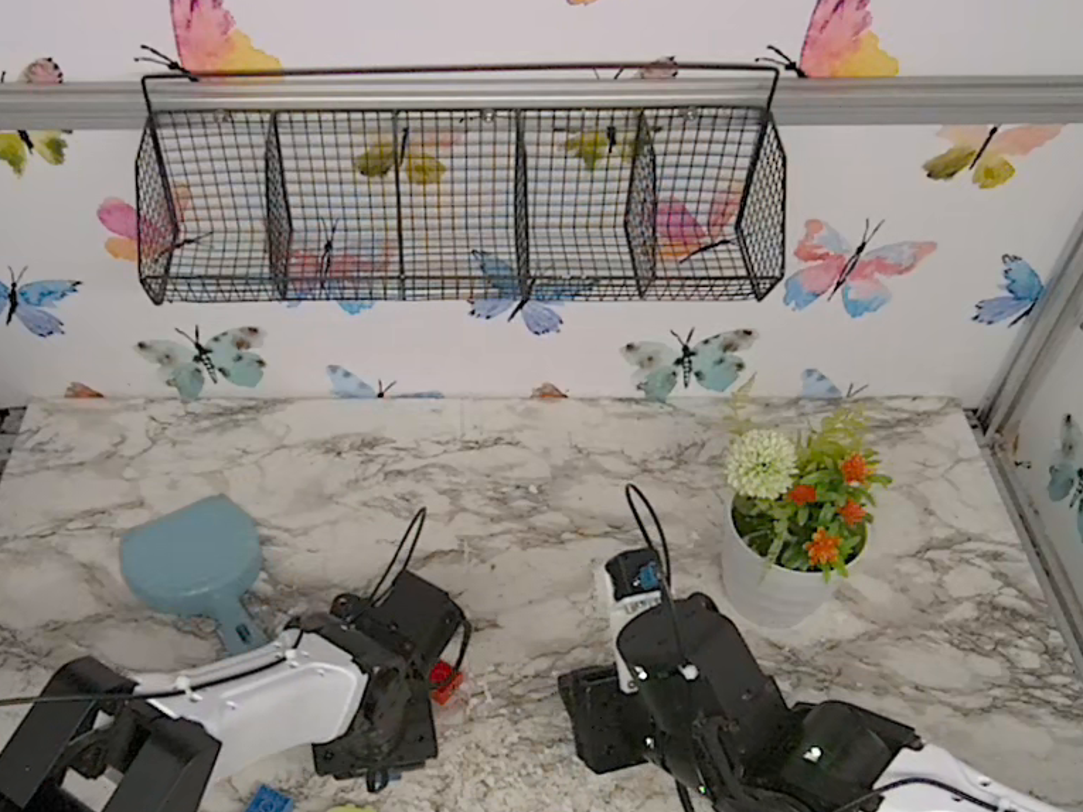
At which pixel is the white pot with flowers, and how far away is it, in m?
(797, 519), 0.962 m
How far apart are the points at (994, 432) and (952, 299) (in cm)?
19.3
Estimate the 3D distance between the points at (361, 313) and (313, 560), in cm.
28.1
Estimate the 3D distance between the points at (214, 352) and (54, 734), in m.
0.76
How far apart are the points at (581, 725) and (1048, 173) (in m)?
0.74
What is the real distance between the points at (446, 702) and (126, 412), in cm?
53.9
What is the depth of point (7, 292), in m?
1.14
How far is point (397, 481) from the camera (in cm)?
118.0
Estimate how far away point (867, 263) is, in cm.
111.7
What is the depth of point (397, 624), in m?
0.79
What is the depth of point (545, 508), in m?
1.16
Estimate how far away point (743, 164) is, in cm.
98.0
